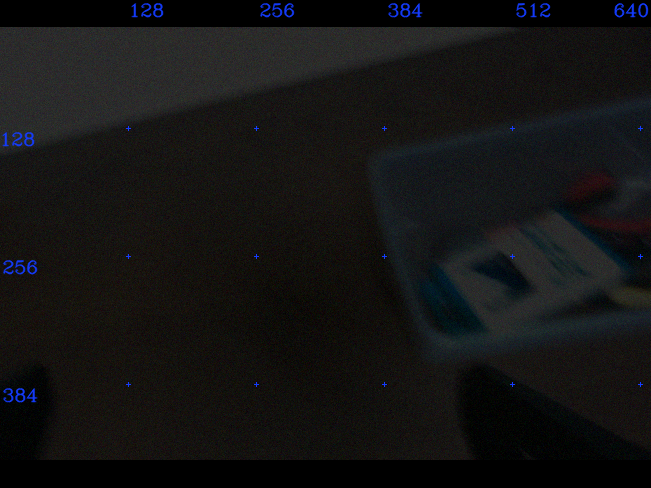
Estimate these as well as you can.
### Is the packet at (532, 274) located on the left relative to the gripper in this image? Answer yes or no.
no

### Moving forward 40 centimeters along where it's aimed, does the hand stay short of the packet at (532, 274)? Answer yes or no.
no

